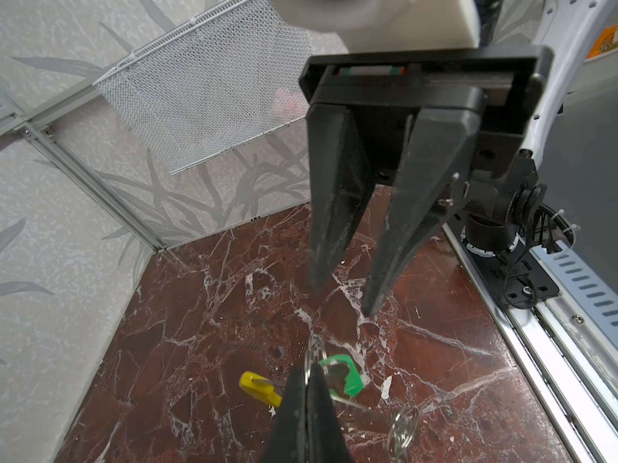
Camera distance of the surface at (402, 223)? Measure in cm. The depth is 10.0 centimetres.
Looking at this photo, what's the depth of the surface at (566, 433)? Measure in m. Close to 0.253 metres.
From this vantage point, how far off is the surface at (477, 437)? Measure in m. The surface at (477, 437) sits about 0.272 metres away.
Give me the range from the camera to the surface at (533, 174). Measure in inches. Looks like 11.4 inches.
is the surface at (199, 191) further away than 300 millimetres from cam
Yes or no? Yes.
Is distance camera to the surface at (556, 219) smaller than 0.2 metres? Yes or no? No.
